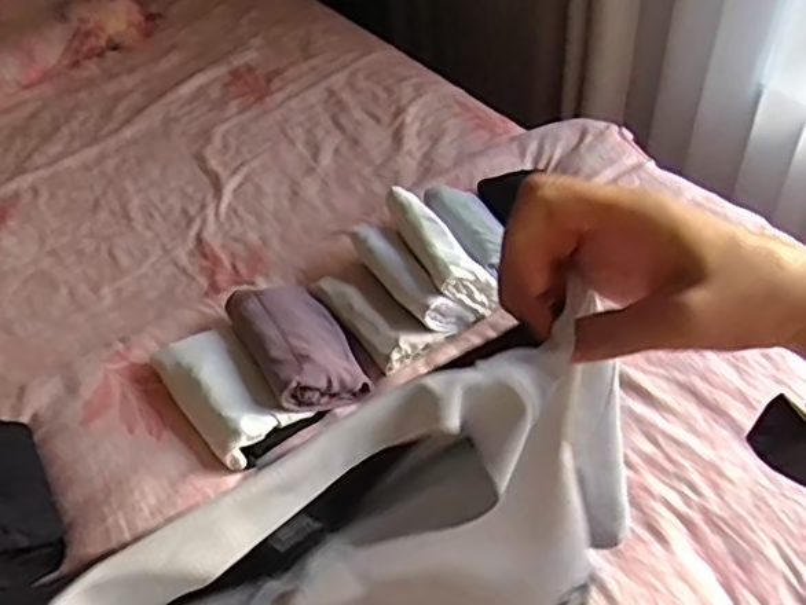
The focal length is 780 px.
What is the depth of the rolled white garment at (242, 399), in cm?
100.7
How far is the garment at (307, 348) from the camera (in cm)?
103.5
